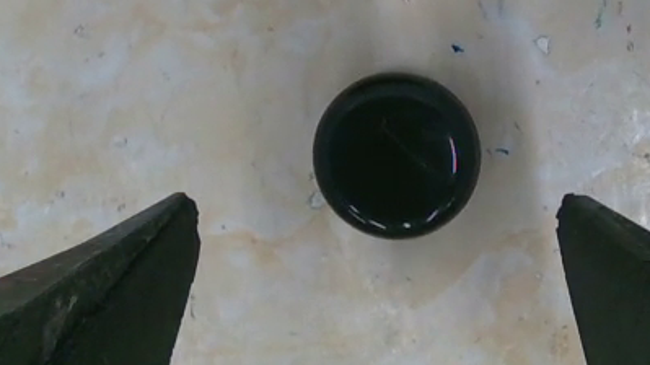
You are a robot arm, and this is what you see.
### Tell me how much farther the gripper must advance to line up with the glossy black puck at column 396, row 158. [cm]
2.8 cm

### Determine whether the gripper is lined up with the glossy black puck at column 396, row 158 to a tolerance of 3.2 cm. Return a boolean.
true

